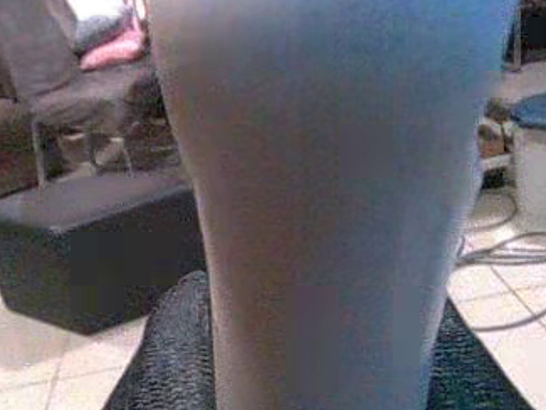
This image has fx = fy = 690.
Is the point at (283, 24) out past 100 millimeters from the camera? No
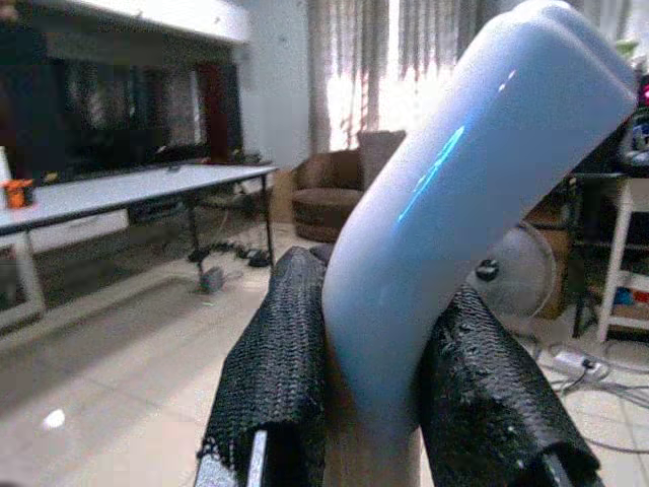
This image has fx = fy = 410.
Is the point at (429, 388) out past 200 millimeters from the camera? No
